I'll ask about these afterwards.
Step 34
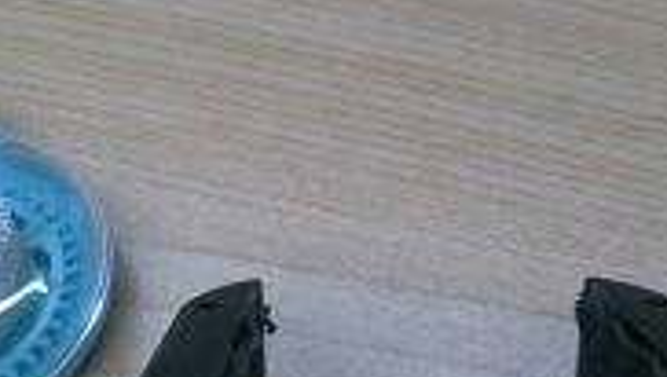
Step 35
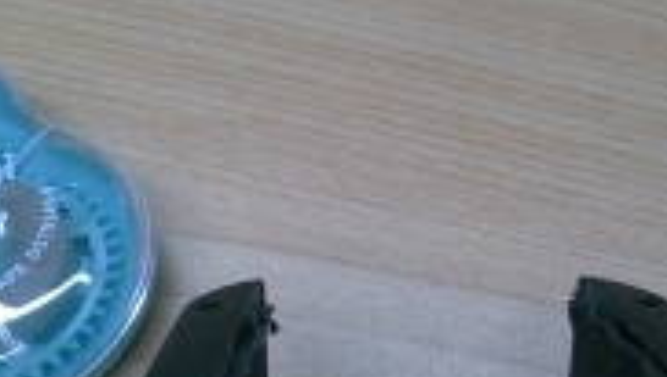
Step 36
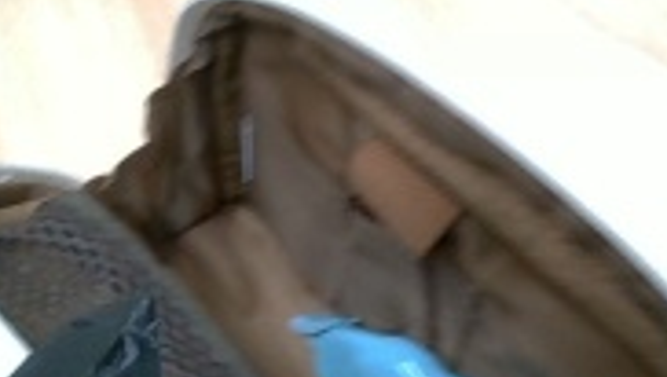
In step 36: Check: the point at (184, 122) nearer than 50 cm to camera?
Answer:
Yes
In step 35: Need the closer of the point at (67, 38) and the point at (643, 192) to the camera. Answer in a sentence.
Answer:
The point at (643, 192) sits closer.
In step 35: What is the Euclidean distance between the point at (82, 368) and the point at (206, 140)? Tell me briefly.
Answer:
Somewhere around 4.9 cm.
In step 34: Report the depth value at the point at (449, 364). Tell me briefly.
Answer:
About 11.6 cm.
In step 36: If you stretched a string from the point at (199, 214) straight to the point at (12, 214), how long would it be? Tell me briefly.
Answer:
About 6.2 cm apart.
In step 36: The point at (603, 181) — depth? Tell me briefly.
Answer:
About 26.2 cm from the camera.
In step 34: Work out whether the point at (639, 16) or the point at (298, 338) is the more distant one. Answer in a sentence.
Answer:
The point at (639, 16) is further.
